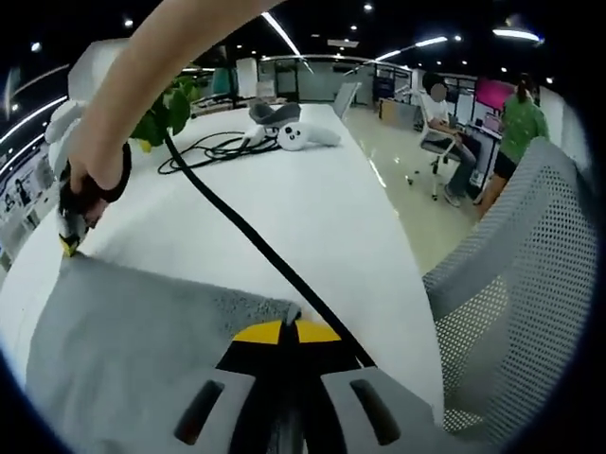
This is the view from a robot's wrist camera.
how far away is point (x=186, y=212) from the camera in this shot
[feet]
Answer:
0.8 ft.
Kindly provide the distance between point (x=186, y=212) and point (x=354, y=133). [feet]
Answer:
12.7 ft.
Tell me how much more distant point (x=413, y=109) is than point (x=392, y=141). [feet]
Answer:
2.3 ft.
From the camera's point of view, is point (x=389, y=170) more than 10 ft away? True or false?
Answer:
False.
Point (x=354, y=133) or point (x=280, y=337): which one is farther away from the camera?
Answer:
Point (x=354, y=133).
